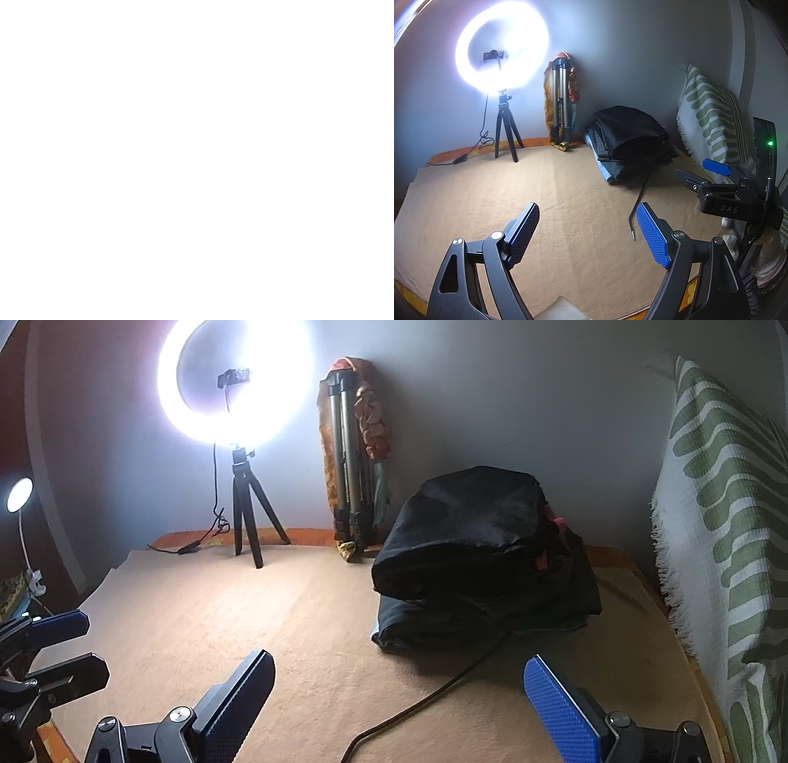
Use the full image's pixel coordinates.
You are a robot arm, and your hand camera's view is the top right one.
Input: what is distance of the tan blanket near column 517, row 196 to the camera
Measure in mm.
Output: 326
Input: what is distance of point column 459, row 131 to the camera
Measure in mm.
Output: 428
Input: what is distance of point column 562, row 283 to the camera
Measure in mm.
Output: 190
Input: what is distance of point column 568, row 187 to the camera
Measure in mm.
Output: 370
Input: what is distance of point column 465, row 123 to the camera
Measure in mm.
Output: 423
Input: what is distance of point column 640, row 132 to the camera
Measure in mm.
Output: 375
